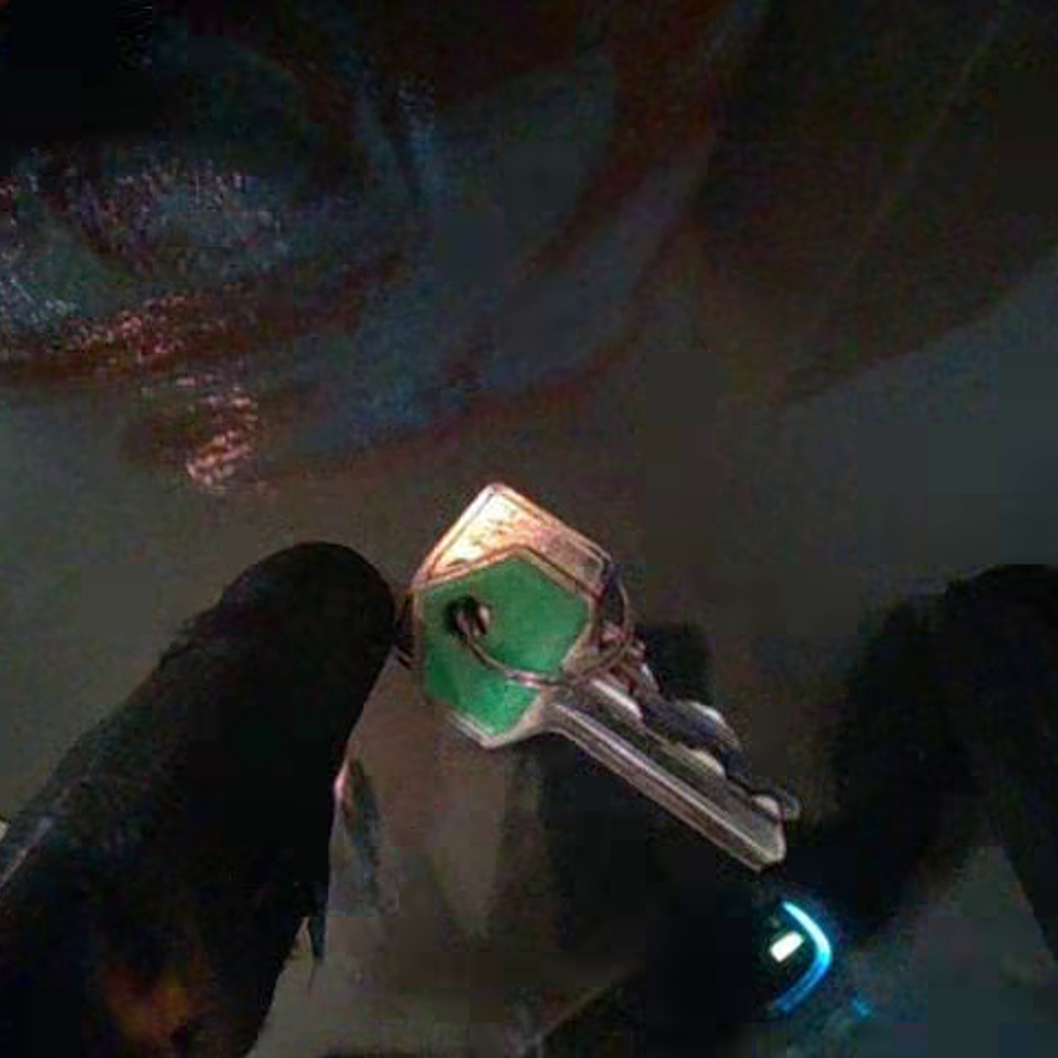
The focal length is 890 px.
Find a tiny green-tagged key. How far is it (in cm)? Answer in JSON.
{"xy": [527, 649], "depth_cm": 10.4}
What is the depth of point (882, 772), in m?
0.118
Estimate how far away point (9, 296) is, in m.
0.136
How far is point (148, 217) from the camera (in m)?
0.137
